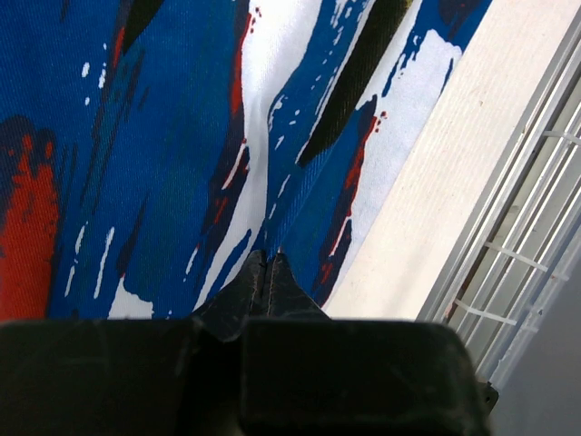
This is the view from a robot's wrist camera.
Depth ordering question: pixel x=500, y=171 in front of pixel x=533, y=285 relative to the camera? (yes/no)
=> Yes.
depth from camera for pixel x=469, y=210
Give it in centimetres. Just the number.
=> 24.3
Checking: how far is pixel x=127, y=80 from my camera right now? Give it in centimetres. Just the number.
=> 14.7
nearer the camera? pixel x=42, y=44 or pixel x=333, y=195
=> pixel x=42, y=44
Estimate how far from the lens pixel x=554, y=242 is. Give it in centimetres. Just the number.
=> 28.6
